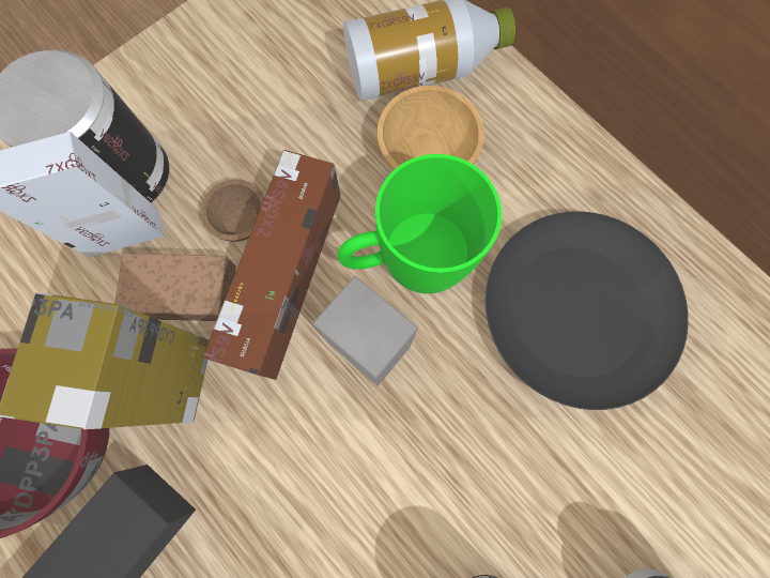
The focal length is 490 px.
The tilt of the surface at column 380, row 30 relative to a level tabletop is 1°.
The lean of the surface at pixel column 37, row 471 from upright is 90°.
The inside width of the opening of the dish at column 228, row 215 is 4.3 centimeters.
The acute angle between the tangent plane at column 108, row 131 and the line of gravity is 0°.
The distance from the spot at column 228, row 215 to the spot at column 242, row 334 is 12.4 centimeters.
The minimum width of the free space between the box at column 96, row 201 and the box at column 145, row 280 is 1.7 centimeters.
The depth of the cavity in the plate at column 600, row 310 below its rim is 1.6 centimeters.
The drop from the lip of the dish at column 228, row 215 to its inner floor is 1.8 centimeters.
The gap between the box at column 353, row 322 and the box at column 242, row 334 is 3.1 centimeters.
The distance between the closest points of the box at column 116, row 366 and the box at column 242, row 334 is 1.6 centimeters.
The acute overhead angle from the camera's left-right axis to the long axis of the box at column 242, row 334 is 73°.
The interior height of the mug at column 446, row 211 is 8.4 centimeters.
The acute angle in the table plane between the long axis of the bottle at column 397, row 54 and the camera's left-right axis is 15°.
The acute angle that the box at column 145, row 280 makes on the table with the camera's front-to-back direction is 89°.
